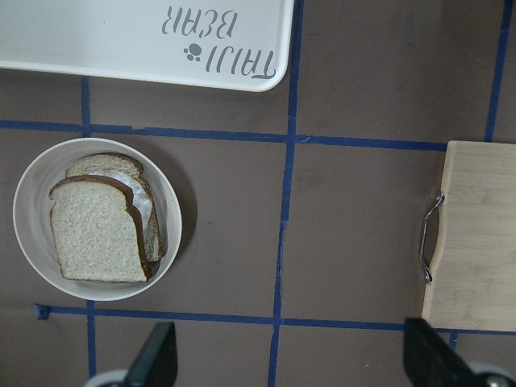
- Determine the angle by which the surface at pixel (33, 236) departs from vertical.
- 42 deg
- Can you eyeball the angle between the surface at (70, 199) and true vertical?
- 78 deg
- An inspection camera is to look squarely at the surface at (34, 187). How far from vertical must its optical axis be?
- 45 deg
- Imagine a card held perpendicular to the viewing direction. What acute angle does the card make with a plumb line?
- 79 deg
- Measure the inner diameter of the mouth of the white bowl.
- 19 cm
